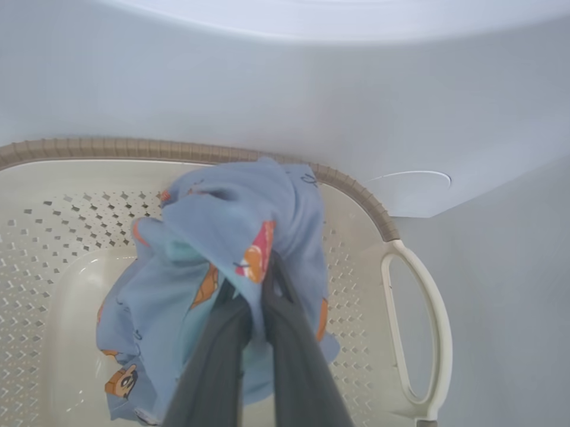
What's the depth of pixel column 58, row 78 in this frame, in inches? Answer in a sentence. In this image, the depth of pixel column 58, row 78 is roughly 5.0 in.
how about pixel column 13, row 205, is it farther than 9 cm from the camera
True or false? True.
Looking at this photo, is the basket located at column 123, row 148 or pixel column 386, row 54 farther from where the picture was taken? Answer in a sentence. Comparing pixel column 386, row 54 and the basket located at column 123, row 148, the more distant object is the basket located at column 123, row 148.
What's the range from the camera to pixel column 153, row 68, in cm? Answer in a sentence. The distance between the lens and pixel column 153, row 68 is 13.3 cm.
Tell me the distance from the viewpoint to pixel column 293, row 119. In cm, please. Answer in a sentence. The camera is separated from pixel column 293, row 119 by 18.7 cm.
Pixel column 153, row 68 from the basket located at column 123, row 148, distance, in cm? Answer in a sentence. The estimated distance from the basket located at column 123, row 148 to pixel column 153, row 68 is 6.8 cm.
